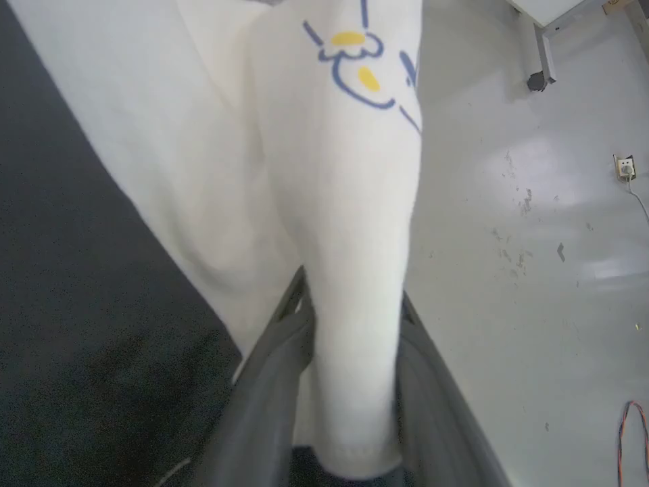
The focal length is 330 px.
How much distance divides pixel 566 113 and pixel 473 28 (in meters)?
0.460

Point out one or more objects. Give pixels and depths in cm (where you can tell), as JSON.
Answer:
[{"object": "garment", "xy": [333, 170]}, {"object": "pale floor", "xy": [542, 237], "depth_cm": 84.7}]

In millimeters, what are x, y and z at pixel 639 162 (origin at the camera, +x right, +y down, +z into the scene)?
(1294, -333, 1304)

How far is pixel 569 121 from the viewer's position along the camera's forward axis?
1.053 meters

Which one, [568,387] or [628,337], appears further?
[628,337]

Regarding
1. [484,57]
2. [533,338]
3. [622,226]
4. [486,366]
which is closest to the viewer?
[486,366]

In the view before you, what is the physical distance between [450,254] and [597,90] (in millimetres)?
1160

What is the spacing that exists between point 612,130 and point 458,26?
87.7 centimetres

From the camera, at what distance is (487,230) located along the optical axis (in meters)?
0.745

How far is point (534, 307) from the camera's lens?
2.540ft

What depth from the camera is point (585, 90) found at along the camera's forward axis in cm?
117.7

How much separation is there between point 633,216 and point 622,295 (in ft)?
1.180

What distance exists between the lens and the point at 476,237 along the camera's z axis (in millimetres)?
722

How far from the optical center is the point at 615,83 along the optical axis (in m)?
1.355

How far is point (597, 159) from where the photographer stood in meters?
1.115

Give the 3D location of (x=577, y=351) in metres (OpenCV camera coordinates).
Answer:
(0.646, 0.276, 0.826)

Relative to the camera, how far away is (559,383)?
2.510 feet

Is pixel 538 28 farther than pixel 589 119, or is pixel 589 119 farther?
pixel 589 119
